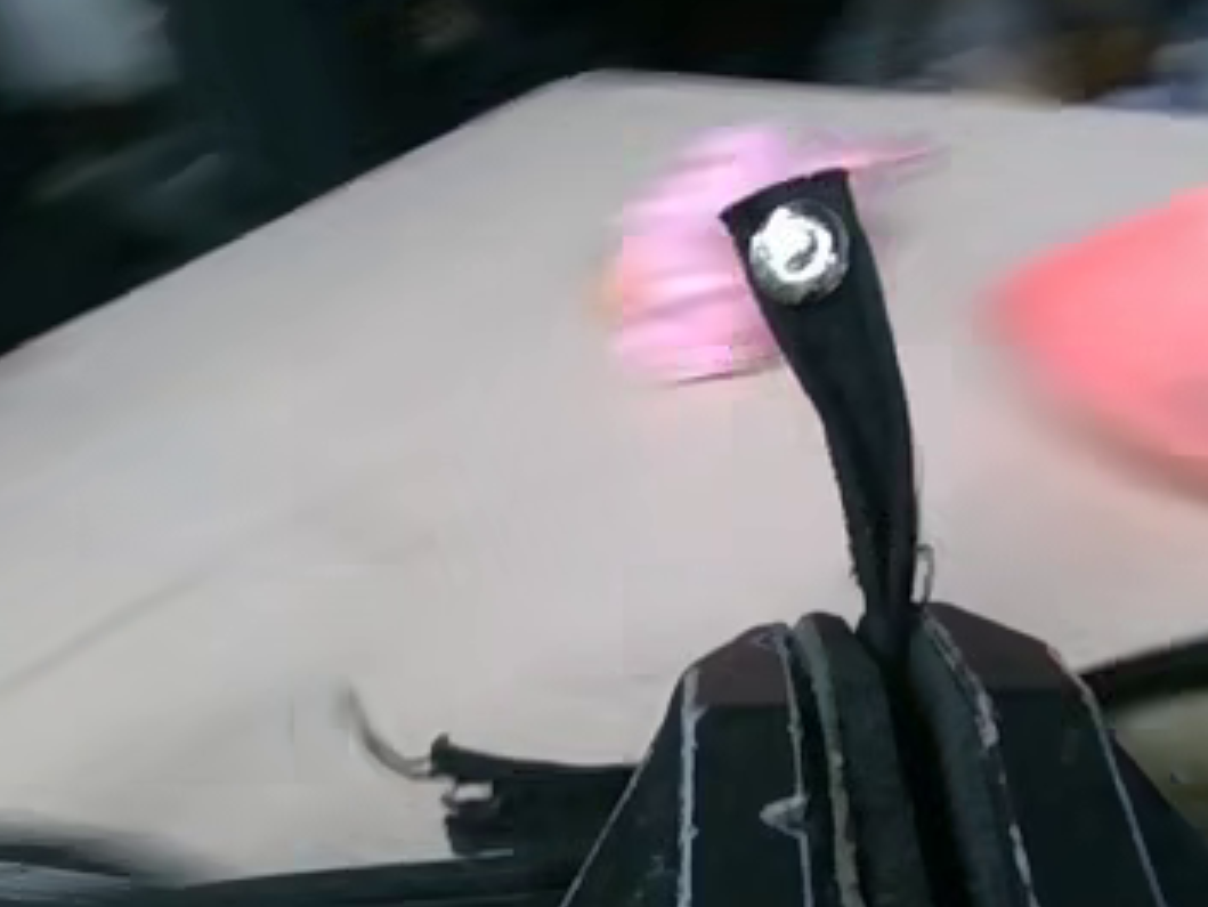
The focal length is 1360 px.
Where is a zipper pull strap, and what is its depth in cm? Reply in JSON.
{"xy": [840, 395], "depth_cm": 8.9}
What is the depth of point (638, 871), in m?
0.068
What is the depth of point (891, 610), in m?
0.087
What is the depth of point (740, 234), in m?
0.092
